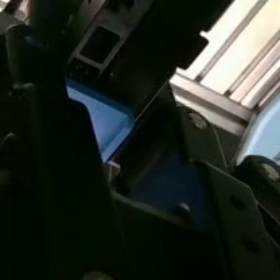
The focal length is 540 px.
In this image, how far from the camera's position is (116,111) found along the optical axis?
0.12 meters

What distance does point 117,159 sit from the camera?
135 millimetres

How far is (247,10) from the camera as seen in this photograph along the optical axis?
21.39 inches

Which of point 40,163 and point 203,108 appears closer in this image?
point 40,163

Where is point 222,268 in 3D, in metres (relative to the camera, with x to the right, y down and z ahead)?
(0.012, 0.019, 0.087)

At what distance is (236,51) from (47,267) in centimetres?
52.9

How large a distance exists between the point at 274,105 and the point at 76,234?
0.54 meters

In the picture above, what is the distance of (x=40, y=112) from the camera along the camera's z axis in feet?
0.30

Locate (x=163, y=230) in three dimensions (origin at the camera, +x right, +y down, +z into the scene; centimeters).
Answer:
(0.4, 1.5, 9.2)

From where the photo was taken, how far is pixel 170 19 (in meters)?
0.12

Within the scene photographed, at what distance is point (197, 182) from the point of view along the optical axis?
0.11m

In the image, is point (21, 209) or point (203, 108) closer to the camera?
point (21, 209)

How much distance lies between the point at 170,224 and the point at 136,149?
0.04 meters

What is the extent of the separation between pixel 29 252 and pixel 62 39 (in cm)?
6.4

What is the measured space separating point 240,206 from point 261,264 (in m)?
0.01

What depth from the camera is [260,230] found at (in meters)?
0.10

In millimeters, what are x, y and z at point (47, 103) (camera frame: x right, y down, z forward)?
(-16, -6, 93)

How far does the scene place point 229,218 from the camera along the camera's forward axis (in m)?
0.10

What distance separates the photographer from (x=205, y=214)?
0.10 meters
